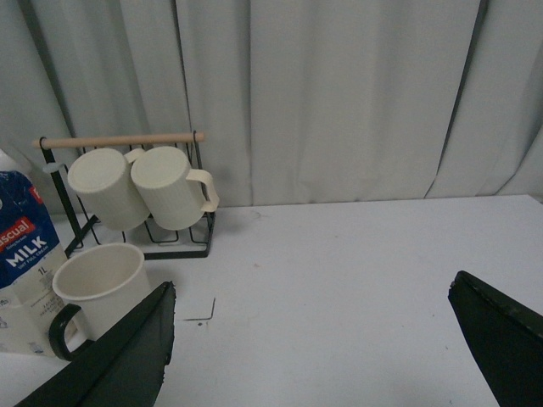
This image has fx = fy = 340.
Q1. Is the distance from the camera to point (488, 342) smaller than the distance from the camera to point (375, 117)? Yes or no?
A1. yes

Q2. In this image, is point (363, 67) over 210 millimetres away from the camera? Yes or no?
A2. yes

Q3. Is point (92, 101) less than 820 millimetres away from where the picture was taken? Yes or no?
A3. yes

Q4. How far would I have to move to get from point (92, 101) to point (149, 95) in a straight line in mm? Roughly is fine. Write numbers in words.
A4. eighty-two millimetres

